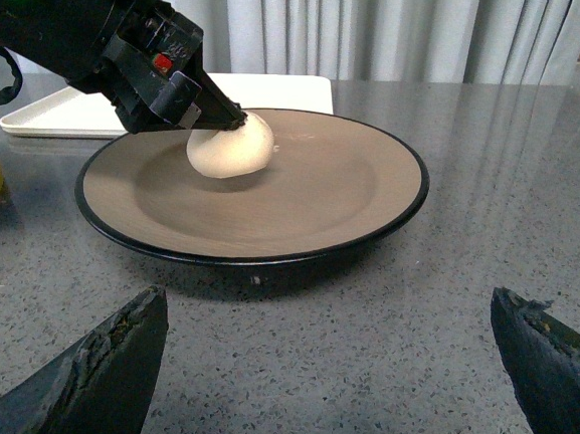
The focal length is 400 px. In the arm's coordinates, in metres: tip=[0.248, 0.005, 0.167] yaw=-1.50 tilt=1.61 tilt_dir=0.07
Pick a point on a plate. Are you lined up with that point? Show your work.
Plate: at (342, 182)
Spot straight below the gripper: below the image
Offset right in the image: about 0.029 m
Offset up in the image: about 0.195 m
Image right, in the arm's axes = (cos(yaw), sin(yaw)) = (cos(-1.50), sin(-1.50)) = (0.071, -0.997)
Image up, in the arm's axes = (-sin(yaw), cos(yaw)) = (0.997, 0.071)
Move = offset right * image right + offset up * image up = 0.029 * (0.071, -0.997) + 0.195 * (0.997, 0.071) = (0.196, -0.015) m
Goal = tip + move = (0.248, 0.005) + (0.196, -0.015) = (0.444, -0.010) m
Distance to move = sqrt(0.196^2 + (-0.015)^2) = 0.197 m
Lined up (within 0.02 m)? 0.197 >= 0.02, so no
